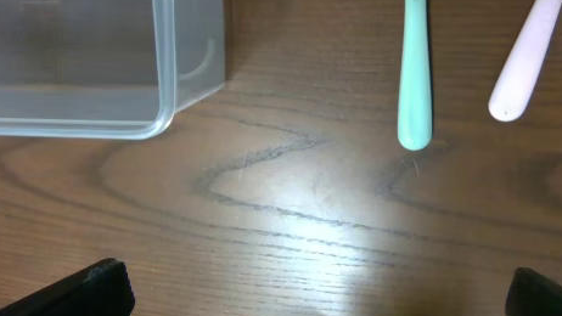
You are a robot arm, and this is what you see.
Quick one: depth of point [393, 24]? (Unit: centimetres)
24.2 centimetres.

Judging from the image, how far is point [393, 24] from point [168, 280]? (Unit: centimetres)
27.4 centimetres.

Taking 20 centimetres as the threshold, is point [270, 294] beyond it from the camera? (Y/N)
Y.

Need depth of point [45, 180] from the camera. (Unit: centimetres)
35.0 centimetres.

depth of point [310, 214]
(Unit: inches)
11.6 inches.

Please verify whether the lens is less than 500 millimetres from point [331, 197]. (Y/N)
Y.

